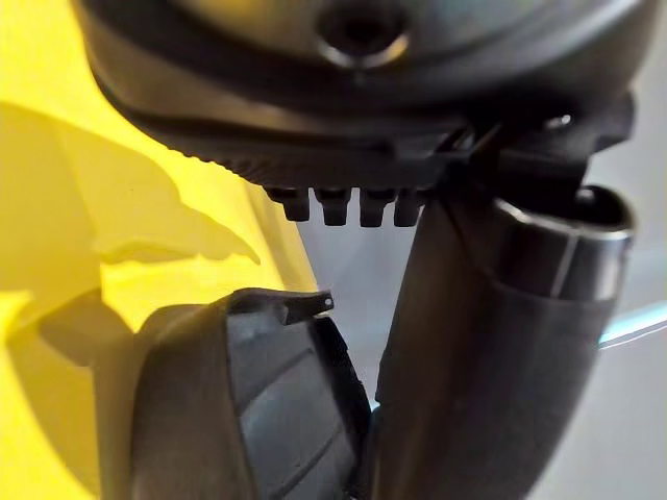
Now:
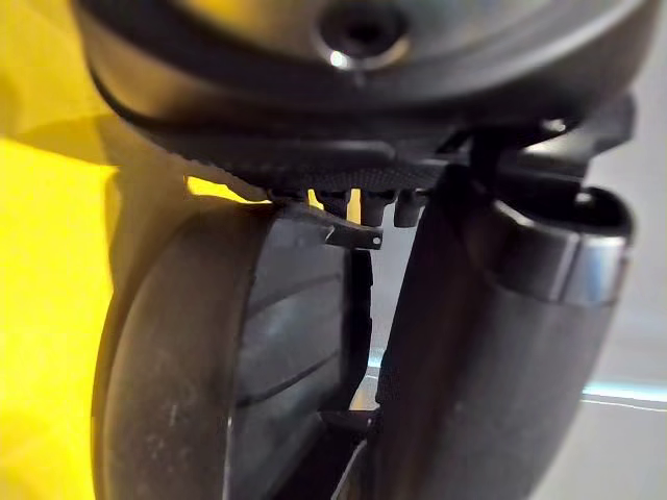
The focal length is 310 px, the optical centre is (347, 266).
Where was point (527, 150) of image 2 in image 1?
moved
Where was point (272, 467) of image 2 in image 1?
out of view
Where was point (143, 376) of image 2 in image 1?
out of view
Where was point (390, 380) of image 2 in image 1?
on the gripper
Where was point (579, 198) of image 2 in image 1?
on the gripper
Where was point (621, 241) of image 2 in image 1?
on the gripper
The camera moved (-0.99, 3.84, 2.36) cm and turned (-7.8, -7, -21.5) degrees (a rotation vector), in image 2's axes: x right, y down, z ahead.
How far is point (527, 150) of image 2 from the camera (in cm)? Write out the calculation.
In image 1: it moved, so can't triangulate
Depth ≈ 5.3 cm
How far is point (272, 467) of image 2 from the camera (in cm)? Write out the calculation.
In image 1: out of view, so can't triangulate
Depth ≈ 11.7 cm
